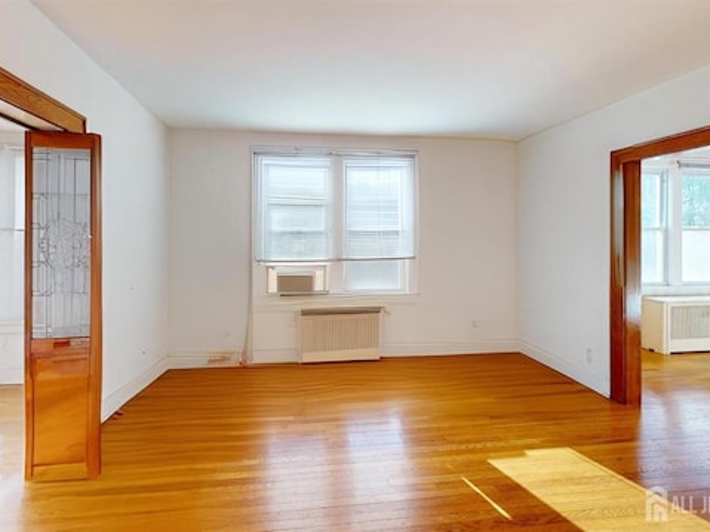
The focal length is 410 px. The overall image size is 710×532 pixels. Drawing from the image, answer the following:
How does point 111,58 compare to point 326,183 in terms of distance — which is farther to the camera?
point 326,183

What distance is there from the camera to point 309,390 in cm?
380

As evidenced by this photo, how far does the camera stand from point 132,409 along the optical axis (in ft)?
10.6

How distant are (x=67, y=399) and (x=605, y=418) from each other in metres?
3.74

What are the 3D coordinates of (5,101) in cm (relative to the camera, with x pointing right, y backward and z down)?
(-162, -178, -76)

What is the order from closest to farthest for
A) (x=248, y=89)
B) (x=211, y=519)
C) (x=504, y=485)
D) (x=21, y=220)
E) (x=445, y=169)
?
(x=211, y=519) < (x=504, y=485) < (x=248, y=89) < (x=21, y=220) < (x=445, y=169)

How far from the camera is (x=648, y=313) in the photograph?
5497mm

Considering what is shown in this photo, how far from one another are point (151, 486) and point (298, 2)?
268cm

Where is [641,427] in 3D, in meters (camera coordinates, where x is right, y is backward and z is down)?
(2.08, -3.16, 1.19)

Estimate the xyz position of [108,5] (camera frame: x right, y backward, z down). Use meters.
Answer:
(-1.26, -2.00, -1.33)

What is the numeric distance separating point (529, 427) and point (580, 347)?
1435mm

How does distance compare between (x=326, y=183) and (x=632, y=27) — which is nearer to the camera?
(x=632, y=27)

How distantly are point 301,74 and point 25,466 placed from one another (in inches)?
118

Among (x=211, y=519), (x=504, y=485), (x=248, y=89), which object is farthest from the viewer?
(x=248, y=89)

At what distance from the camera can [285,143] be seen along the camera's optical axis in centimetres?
459

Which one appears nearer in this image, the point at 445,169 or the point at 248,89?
the point at 248,89

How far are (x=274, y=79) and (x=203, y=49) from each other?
0.61m

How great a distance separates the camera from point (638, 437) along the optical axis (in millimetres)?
2988

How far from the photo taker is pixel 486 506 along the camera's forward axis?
215 cm

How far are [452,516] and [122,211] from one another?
3.09m

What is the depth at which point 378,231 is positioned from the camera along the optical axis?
16.0 feet

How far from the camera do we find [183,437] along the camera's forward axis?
110 inches

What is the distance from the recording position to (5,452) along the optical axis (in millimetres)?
2513
